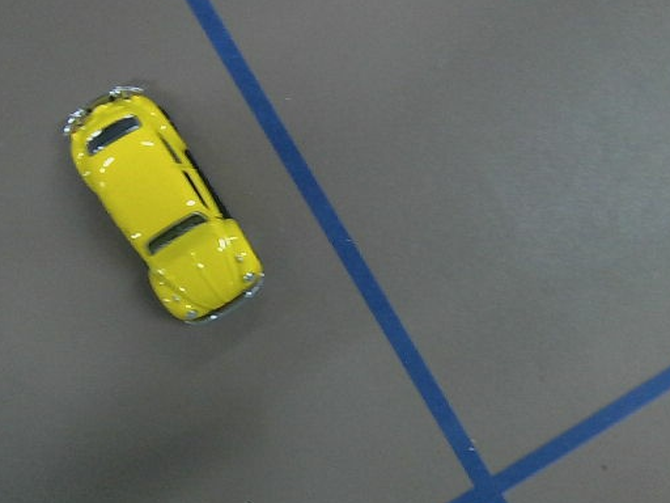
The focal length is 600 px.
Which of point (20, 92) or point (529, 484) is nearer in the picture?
point (20, 92)

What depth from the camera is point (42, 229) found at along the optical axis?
285mm

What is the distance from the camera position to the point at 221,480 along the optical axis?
0.961 ft

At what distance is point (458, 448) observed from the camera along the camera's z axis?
30.1 cm

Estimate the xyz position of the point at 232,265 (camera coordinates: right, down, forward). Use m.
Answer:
(-0.045, 0.006, 0.266)

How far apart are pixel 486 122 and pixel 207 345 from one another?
0.572ft

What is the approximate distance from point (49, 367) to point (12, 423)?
32 mm

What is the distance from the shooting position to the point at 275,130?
0.953 feet

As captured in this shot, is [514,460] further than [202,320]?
Yes

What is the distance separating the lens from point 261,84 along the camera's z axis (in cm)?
29.0

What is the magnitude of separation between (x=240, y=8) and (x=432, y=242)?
14.8 cm

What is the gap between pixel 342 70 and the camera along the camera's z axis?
0.293 meters

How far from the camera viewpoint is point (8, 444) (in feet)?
0.937

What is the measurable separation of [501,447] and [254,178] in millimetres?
179

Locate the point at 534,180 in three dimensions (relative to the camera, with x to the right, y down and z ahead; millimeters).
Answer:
(99, -35, 300)

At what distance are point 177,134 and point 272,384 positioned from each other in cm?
12.7

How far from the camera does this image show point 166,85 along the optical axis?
28.7 centimetres

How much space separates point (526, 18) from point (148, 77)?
18.8cm

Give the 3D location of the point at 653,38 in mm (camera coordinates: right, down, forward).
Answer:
(160, -107, 302)

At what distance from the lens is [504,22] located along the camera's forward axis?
0.297 m
